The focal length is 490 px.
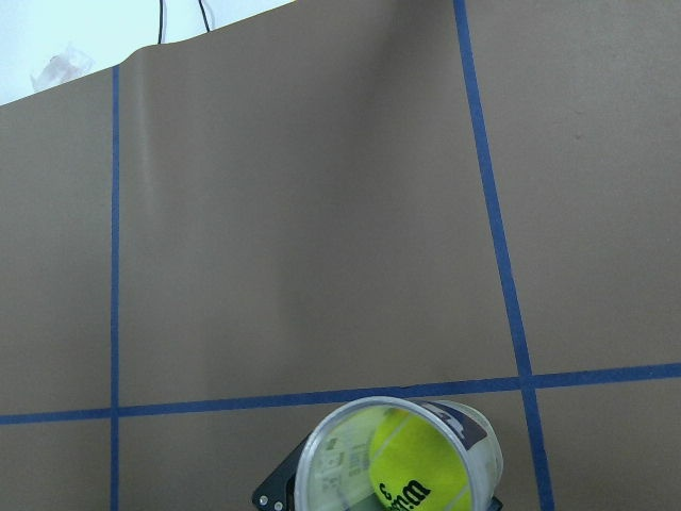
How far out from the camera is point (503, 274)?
0.398m

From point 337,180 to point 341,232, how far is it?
51 mm

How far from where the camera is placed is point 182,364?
0.487m

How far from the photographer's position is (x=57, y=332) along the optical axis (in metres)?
0.550

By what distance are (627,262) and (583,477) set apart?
0.530 ft

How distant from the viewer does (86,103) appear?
1.953ft

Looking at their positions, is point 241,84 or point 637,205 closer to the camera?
point 637,205

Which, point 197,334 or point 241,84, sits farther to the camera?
point 241,84

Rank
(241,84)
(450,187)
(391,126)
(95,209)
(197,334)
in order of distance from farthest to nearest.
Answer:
(95,209) > (241,84) > (197,334) > (391,126) > (450,187)

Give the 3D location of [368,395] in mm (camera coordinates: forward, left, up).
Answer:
(423, -24, -122)

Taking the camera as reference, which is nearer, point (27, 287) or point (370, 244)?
point (370, 244)

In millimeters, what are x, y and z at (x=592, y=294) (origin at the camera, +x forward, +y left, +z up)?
(374, -192, -31)

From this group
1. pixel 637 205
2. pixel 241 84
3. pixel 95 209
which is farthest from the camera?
pixel 95 209

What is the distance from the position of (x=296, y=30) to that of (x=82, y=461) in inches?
19.66

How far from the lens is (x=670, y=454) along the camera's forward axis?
0.340 m

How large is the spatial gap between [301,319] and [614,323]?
0.255m

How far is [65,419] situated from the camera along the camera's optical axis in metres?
0.525

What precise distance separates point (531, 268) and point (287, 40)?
1.093 ft

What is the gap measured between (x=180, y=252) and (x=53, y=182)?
0.215 meters

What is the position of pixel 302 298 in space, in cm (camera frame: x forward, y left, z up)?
(45.6, 3.5, -4.2)

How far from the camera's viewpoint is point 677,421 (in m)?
0.342

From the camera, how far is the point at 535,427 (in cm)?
37.1

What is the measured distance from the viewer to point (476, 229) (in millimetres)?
412
